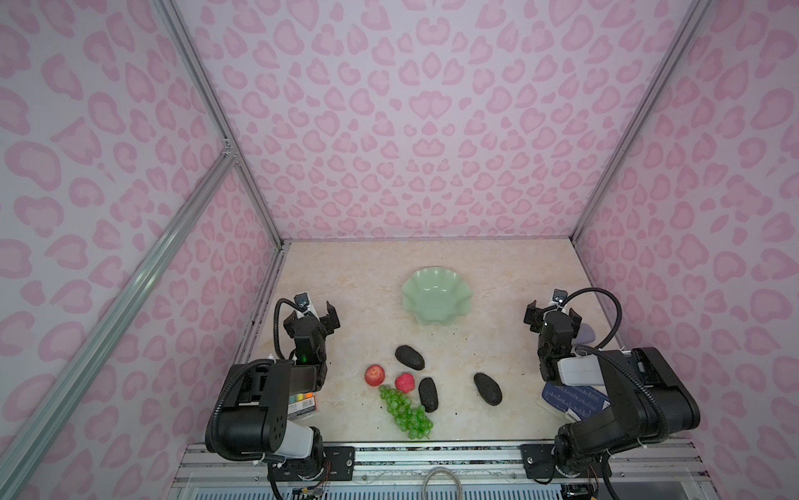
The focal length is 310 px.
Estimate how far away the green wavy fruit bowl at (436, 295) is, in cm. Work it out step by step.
Edges: (401, 295), (472, 295)
Physical size: about 22.9 cm
Size in pixels = 472 - 401 = 71 px
Distance = focal length * physical size / size in pixels = 310 * 22.9 / 71 = 100.0 cm
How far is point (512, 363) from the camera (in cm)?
91.3
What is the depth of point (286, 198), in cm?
112.4
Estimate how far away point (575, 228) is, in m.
1.222
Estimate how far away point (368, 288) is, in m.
1.094
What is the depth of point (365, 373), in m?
0.866
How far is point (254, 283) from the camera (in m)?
1.116
